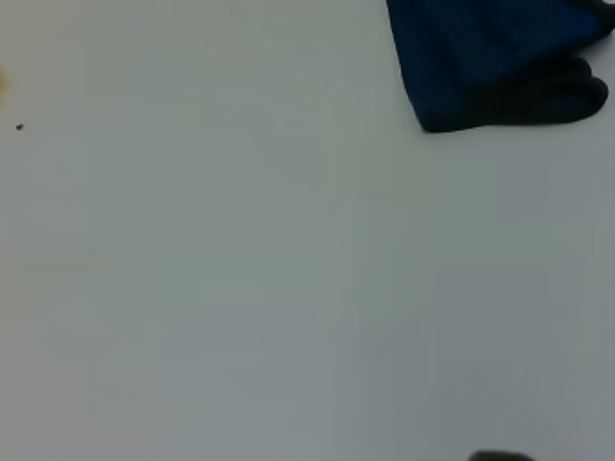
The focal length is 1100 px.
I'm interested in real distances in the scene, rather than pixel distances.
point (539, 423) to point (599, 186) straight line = 5.4 in
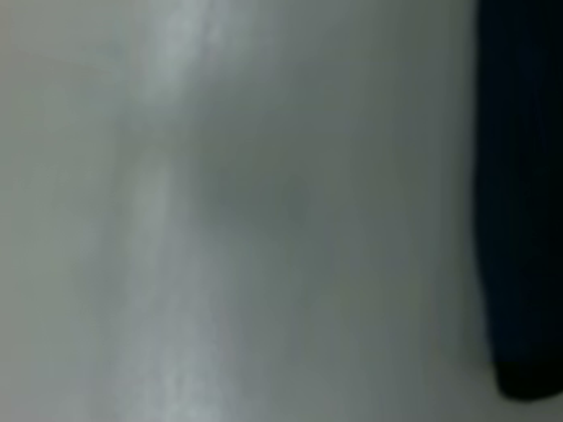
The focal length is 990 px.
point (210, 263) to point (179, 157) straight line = 0.9 in
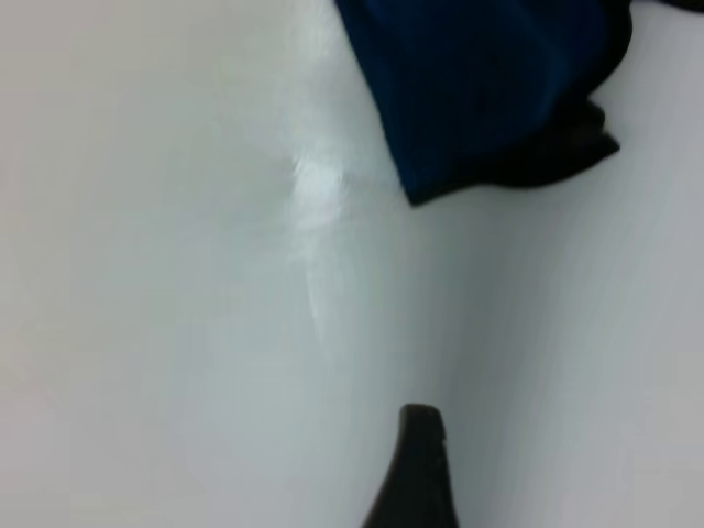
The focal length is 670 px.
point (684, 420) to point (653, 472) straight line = 1.4 in
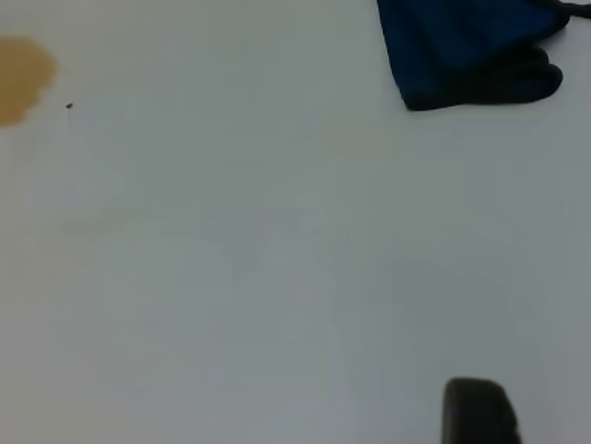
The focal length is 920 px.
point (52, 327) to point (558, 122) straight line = 12.8 in
